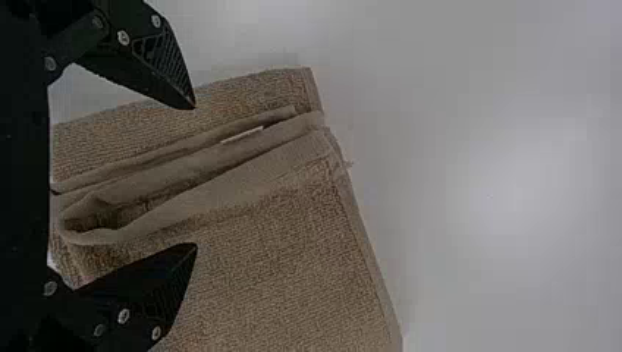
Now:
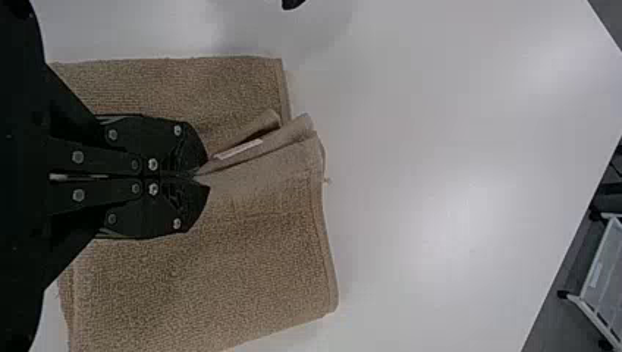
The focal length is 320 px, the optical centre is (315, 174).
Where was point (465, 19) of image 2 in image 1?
out of view
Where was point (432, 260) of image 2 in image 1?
[568, 159]
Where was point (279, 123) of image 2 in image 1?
moved
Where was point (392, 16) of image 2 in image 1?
out of view
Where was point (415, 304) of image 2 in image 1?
[552, 205]
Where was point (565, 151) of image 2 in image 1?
out of view
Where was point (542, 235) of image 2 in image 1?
out of view
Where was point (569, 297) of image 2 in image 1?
out of view
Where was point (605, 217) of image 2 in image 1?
out of view
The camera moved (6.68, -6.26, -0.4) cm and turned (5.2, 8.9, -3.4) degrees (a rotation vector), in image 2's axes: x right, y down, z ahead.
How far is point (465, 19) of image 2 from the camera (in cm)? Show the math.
Same point in image 1: out of view, so can't triangulate
Estimated depth ~ 40.0 cm
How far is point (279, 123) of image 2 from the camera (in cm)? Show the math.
Same point in image 1: it moved, so can't triangulate
Estimated depth ~ 26.5 cm
